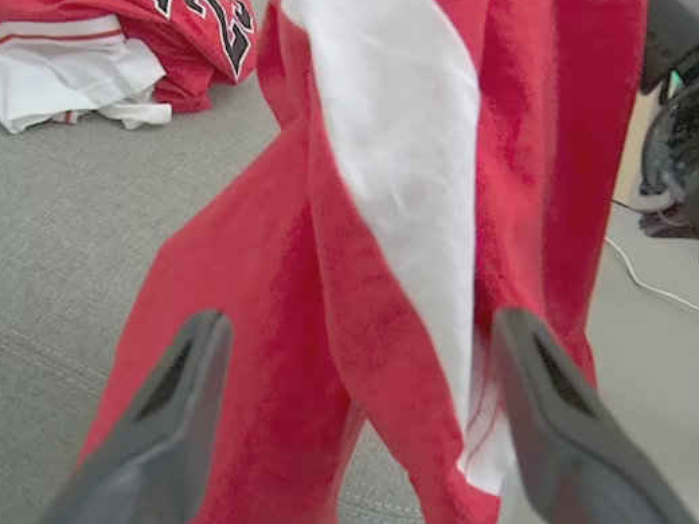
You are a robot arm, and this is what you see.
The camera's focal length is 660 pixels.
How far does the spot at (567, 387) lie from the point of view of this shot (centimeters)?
9 centimeters from the camera.
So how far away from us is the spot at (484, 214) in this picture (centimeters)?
15 centimeters from the camera.
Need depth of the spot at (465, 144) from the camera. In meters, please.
Looks like 0.14 meters.
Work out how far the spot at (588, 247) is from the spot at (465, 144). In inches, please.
approx 2 inches
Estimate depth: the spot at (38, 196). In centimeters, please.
The depth is 40 centimeters.
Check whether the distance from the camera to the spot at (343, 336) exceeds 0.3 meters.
no
